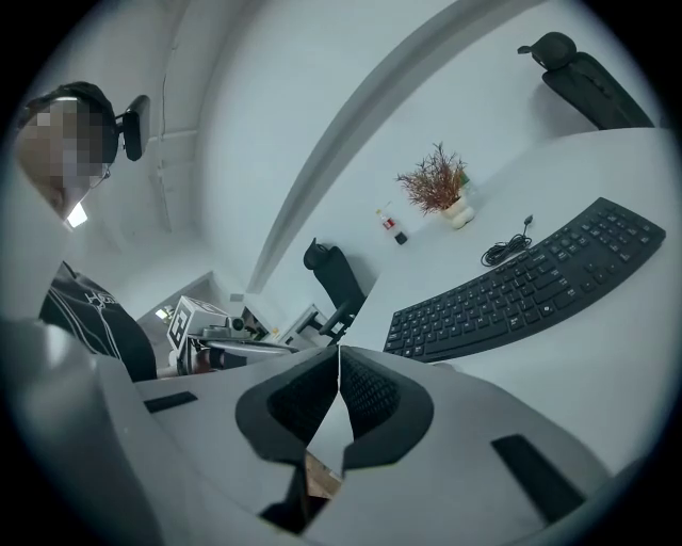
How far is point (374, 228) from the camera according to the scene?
3.245 ft

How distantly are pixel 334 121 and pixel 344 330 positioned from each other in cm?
141.2

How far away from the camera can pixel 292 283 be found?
1.759 meters

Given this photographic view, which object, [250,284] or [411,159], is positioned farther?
[250,284]

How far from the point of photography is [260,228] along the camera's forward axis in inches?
51.90

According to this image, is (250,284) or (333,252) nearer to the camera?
(333,252)

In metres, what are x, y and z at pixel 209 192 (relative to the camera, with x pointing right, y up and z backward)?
(-1.538, 0.920, -1.477)

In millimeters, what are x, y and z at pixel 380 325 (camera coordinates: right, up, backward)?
(100, -135, -376)

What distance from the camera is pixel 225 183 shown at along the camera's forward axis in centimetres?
126.6

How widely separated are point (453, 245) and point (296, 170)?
92.9 centimetres

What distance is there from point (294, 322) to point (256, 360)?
1.555 m

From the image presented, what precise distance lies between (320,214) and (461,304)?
1.092 metres

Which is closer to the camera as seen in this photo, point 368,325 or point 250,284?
point 368,325

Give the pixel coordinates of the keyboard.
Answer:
(533, 287)

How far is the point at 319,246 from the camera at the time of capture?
46.05 inches

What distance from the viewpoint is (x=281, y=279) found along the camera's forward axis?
6.068 ft

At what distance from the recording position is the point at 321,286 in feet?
5.004

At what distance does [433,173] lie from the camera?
1.345 feet
